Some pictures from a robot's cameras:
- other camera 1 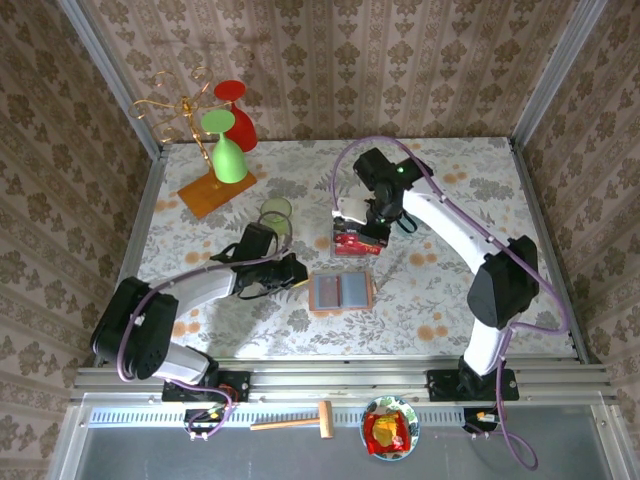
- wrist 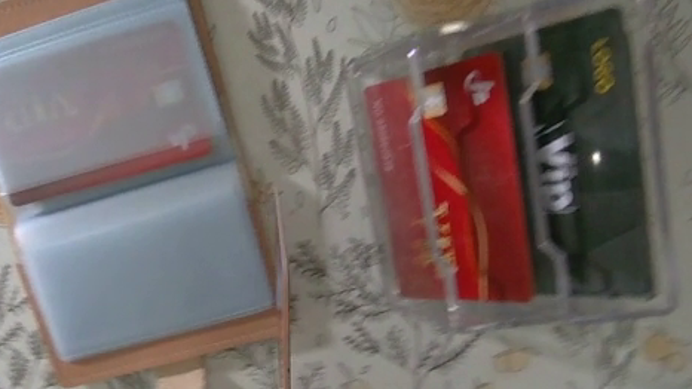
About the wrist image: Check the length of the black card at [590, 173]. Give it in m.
~0.09m
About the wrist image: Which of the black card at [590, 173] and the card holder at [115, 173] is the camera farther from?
The card holder
